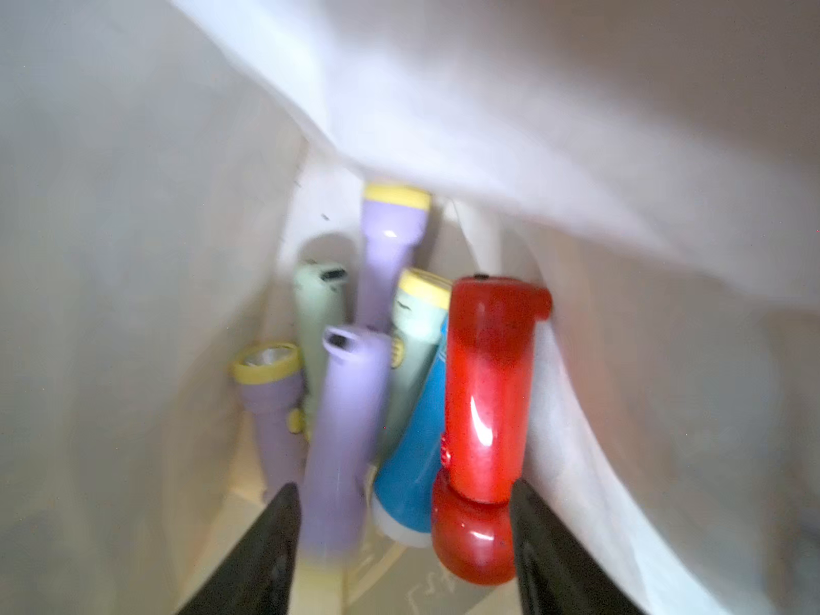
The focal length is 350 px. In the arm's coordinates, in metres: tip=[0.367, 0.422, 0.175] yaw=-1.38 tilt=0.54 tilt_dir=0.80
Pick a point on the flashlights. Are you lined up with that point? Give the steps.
Flashlights: pixel (485, 399)
Spot straight below the gripper: (445, 414)
Error right in the picture: about 0.020 m
Error up in the picture: about 0.016 m
Picture right, in the arm's axes = (cos(yaw), sin(yaw)) = (cos(-1.38), sin(-1.38)) = (0.190, -0.982)
Picture up, in the arm's axes = (-sin(yaw), cos(yaw)) = (0.982, 0.190)
Move = error right * picture right + error up * picture up = 0.020 * (0.190, -0.982) + 0.016 * (0.982, 0.190) = (0.020, -0.017) m
New position = tip + move = (0.367, 0.422) + (0.020, -0.017) = (0.387, 0.405) m
Distance to move = sqrt(0.020^2 + (-0.017)^2) = 0.026 m
Lined up (within 0.02 m)? 0.026 >= 0.02, so no
